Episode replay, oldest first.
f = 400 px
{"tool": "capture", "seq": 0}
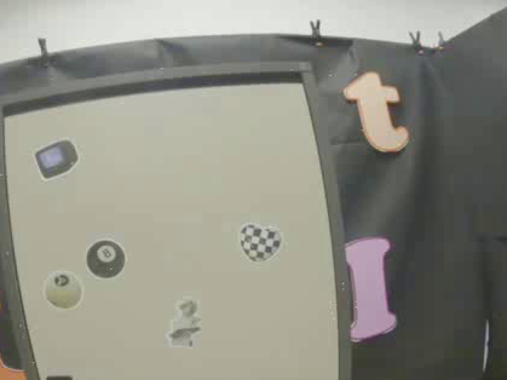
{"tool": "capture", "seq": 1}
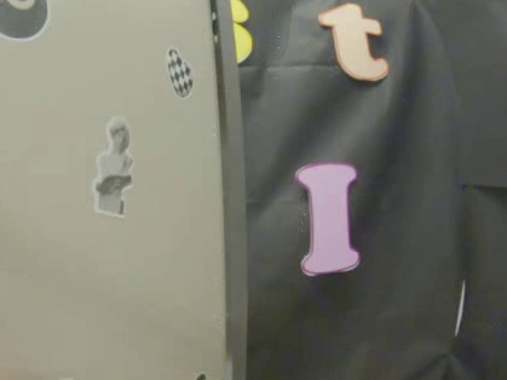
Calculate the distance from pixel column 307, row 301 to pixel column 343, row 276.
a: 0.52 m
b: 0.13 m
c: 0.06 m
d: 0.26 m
b
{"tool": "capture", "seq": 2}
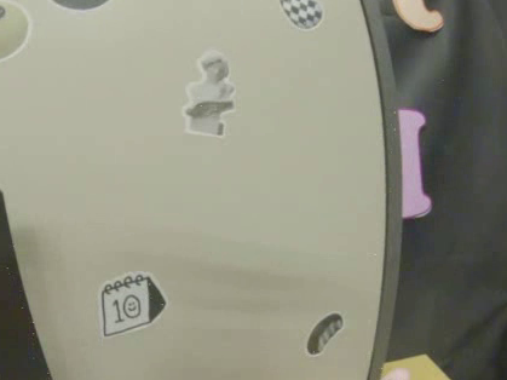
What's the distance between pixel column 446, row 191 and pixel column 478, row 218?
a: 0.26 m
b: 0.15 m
b
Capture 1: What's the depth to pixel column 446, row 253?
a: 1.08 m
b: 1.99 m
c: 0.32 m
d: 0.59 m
a
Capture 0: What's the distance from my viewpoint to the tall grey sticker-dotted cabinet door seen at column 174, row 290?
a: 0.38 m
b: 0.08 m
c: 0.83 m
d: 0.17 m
a
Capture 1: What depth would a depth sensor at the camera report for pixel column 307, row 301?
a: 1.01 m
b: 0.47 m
a
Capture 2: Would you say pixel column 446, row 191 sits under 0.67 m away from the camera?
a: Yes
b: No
b
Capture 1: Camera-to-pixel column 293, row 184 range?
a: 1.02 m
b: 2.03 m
a
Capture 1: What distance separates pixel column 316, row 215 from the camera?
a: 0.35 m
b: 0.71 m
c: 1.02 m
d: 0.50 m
c
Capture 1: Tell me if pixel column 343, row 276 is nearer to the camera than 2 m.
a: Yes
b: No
a
